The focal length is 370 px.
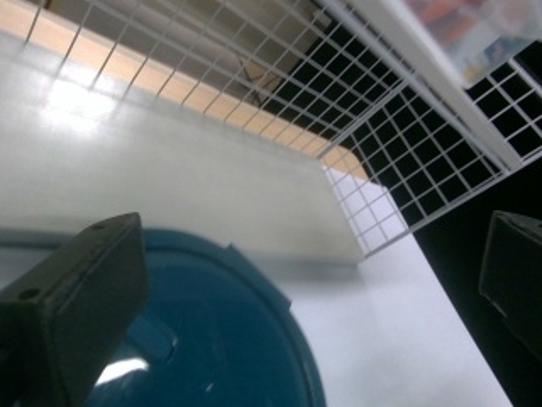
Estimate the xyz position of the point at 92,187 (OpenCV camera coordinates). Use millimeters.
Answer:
(-111, -10, 230)

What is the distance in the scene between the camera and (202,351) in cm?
15.7

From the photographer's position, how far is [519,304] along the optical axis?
8.2cm

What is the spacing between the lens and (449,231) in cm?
125.4

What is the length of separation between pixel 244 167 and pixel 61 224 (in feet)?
0.624

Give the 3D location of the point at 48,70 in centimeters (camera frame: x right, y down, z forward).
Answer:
(-15.6, -9.3, 25.9)

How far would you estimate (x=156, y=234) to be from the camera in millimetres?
177

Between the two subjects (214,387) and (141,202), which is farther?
(141,202)

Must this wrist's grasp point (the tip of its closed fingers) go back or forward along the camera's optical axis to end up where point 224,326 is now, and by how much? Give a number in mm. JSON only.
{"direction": "forward", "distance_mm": 59}

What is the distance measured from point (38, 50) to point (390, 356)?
0.410 metres

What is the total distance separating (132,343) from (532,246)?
0.131 m

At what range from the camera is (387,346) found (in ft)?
1.253

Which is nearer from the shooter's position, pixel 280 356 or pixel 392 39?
pixel 392 39

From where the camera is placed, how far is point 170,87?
349 mm

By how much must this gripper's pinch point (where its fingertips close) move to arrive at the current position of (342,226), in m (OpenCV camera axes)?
(0.075, 0.020, 0.329)

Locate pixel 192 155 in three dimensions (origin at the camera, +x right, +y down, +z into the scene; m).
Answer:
(-0.068, -0.041, 0.317)

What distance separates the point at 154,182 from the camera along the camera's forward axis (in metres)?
0.269

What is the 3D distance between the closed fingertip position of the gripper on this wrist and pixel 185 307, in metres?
0.081

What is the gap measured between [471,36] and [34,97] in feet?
0.907

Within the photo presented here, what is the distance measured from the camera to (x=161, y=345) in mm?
146

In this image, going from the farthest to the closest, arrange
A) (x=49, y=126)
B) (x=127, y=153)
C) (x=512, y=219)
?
(x=127, y=153) → (x=49, y=126) → (x=512, y=219)

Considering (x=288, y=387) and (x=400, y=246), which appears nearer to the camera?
(x=288, y=387)

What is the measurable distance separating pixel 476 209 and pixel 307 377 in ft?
3.997

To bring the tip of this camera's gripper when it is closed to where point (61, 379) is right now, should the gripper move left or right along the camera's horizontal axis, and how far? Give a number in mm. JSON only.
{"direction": "left", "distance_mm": 45}

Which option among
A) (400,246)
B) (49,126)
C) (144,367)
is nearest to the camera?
(144,367)

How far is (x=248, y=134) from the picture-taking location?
40.4 centimetres

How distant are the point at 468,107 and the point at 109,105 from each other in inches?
9.90
